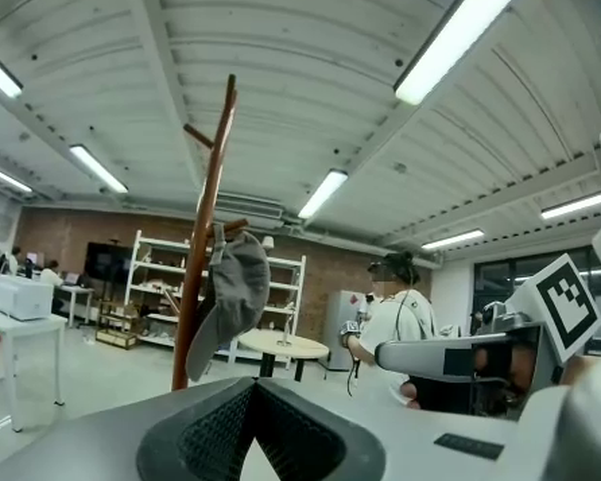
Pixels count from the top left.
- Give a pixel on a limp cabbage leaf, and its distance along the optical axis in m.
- This photo doesn't show any limp cabbage leaf.
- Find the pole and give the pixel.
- (200,231)
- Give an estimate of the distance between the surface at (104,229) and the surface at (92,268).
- roughly 0.85m
